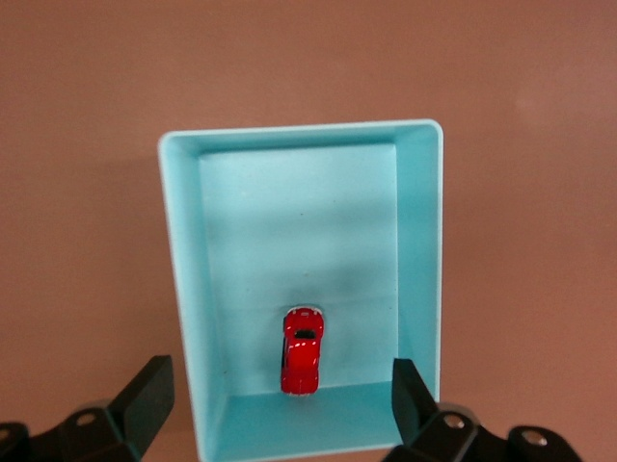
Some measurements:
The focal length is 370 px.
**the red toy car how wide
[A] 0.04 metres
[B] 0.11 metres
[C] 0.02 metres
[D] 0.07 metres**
[A]

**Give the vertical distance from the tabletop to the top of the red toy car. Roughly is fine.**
0.04 metres

